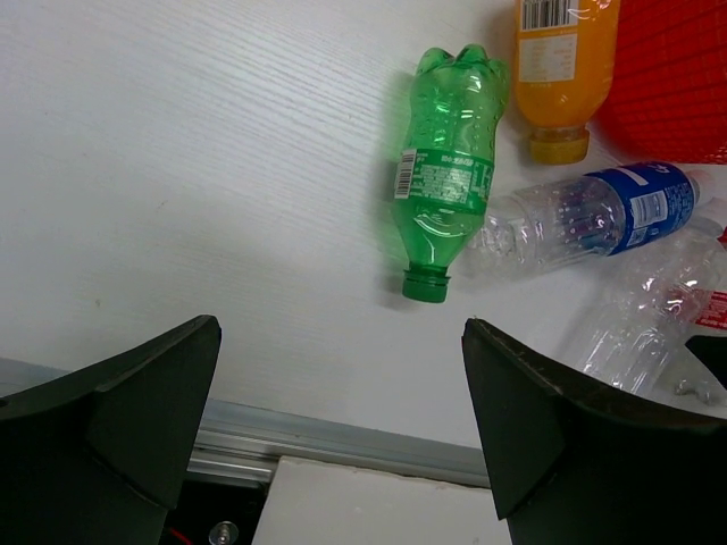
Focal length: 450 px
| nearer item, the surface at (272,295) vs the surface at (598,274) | the surface at (272,295) |
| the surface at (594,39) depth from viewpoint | 269 millimeters |
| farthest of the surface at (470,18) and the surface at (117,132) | the surface at (470,18) |
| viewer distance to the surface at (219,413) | 303 millimeters |
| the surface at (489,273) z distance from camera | 347 millimeters |
